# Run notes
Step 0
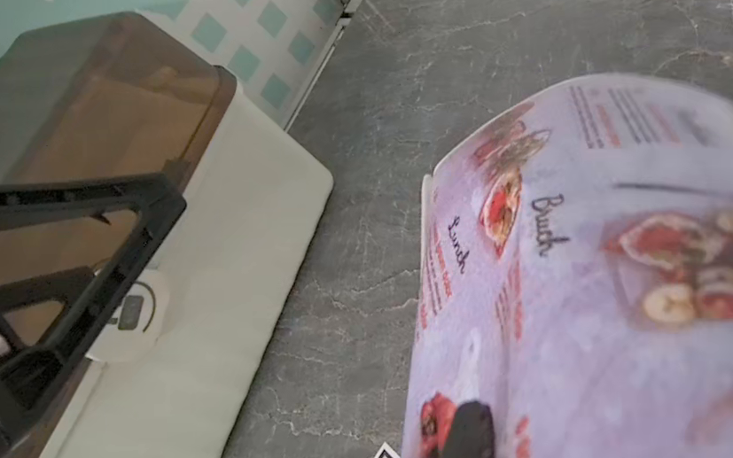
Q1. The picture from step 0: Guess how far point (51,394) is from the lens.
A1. 177 mm

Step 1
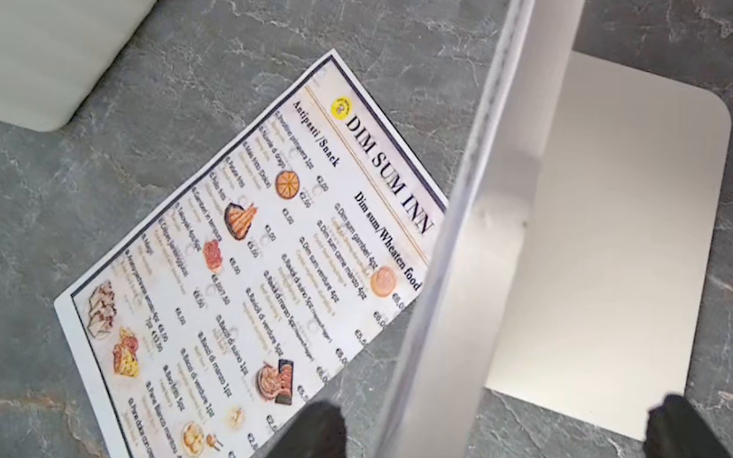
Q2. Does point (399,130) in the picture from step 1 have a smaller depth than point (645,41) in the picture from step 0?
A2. yes

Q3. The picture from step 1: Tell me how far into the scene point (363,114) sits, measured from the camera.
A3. 336 mm

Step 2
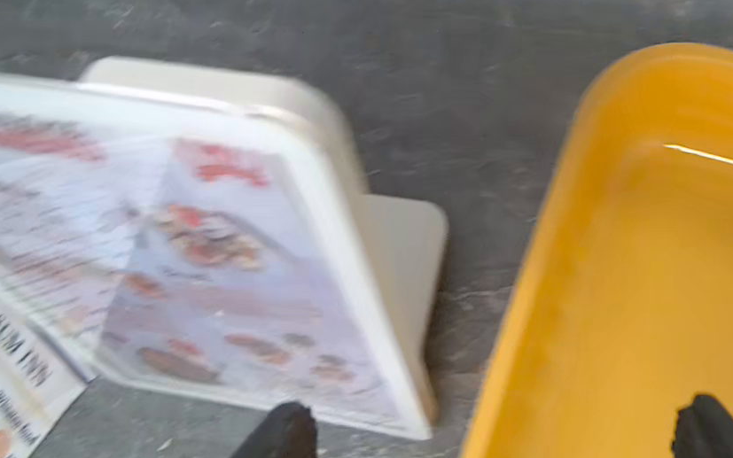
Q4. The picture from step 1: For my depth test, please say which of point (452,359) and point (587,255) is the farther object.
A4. point (587,255)

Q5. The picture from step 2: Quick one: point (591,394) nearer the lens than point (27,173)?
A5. no

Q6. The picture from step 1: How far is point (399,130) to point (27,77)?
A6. 217 mm

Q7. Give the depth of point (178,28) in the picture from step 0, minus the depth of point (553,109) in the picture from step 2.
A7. 294 mm

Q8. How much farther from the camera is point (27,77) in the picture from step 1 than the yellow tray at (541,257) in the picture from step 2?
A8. 138 mm

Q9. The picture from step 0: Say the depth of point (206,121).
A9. 437 mm

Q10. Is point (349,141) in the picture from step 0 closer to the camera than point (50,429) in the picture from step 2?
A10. no

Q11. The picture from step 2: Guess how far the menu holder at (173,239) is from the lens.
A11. 189 mm

